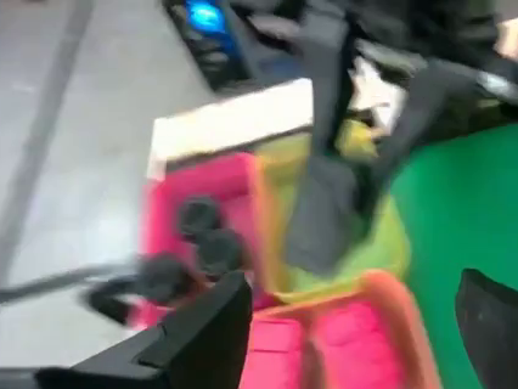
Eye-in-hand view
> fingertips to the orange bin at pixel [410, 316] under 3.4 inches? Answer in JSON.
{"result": false}
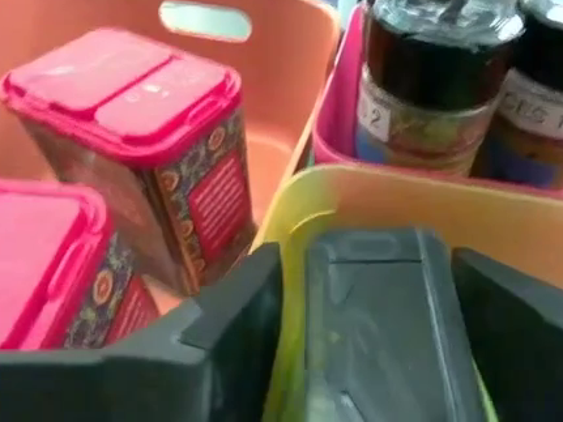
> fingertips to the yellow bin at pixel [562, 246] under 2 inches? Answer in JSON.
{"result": false}
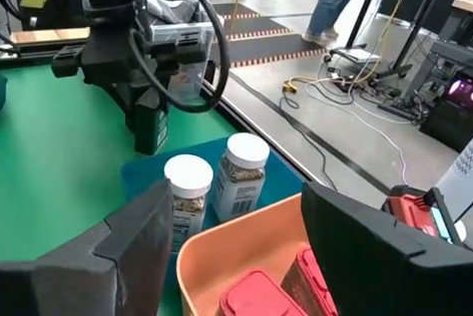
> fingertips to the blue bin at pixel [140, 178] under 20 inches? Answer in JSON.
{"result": true}
